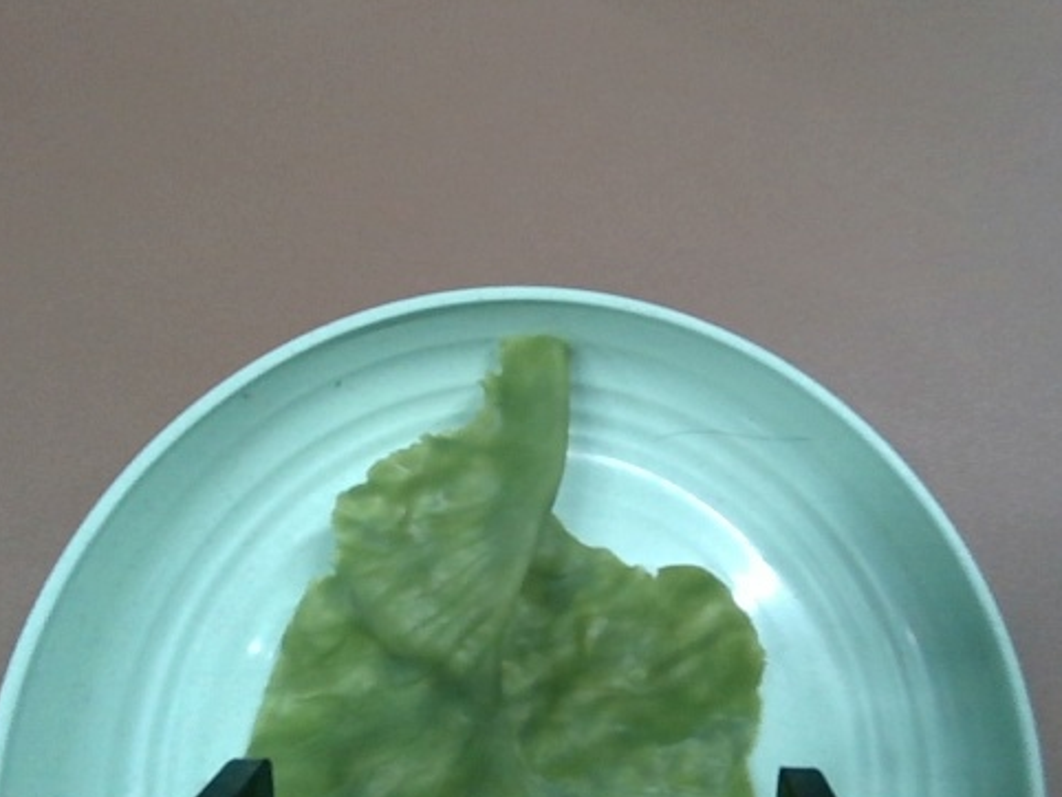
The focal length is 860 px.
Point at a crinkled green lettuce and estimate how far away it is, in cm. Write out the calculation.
Position in the image: (507, 727)
Edge pixels: (276, 667), (758, 678)
Size in the image = sqrt((758 - 276)^2 + (678 - 667)^2) = 482 px
True size: about 10.0 cm
Depth = focal length * true size / size in the image = 860 * 10.0 / 482 = 17.8 cm
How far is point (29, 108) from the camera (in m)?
0.215
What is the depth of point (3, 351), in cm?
19.4
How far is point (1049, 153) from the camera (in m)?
0.268
